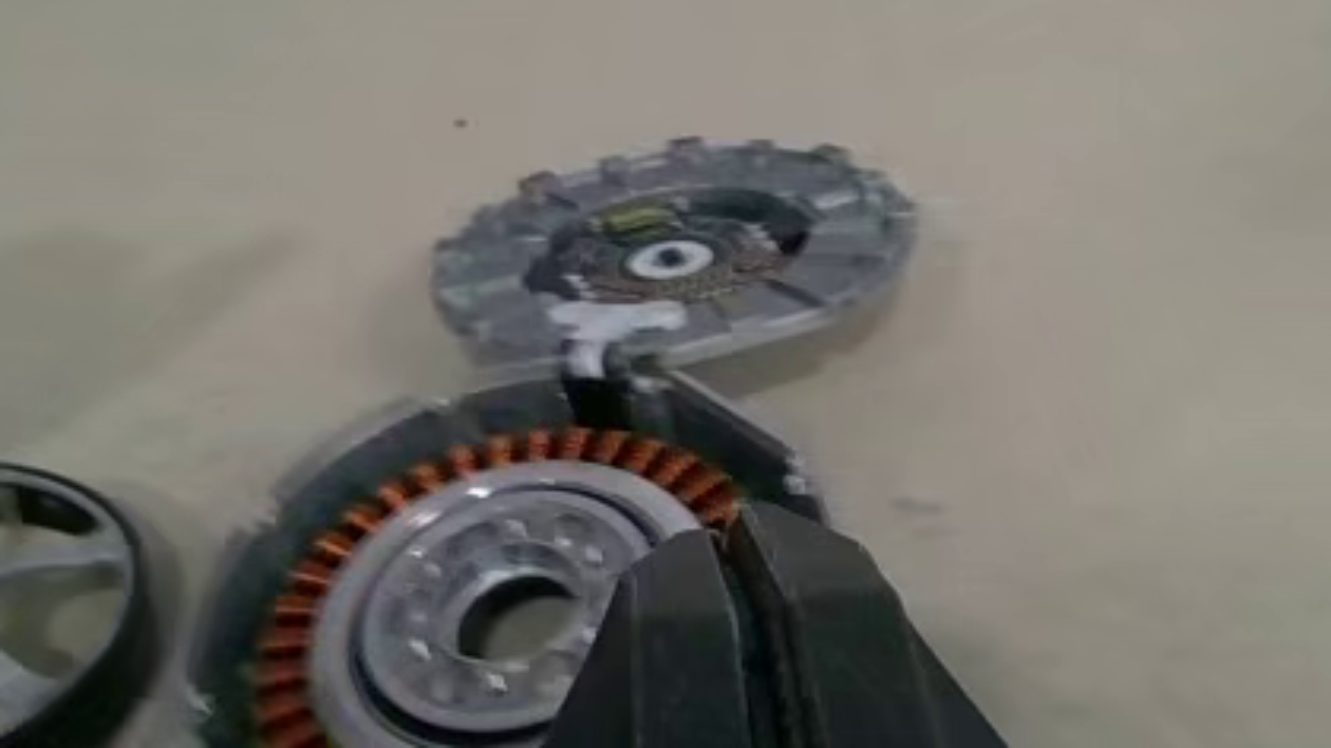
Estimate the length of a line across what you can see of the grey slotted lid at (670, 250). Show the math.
Real span ≈ 8.1 cm
Endpoints: (435, 254), (910, 246)
Span in pixels = √((910 − 435)² + (254 − 246)²) = 475 px
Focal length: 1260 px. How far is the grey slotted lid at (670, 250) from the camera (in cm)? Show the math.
Distance from the camera = focal length × real span ÷ span in pixels = 1260 × 8.1 ÷ 475 = 21.5 cm
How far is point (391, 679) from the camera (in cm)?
13.8
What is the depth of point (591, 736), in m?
0.071
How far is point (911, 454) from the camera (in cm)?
17.7
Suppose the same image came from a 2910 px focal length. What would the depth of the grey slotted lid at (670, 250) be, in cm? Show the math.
Distance from the camera = focal length × real span ÷ span in pixels = 2910 × 8.1 ÷ 475 = 49.6 cm
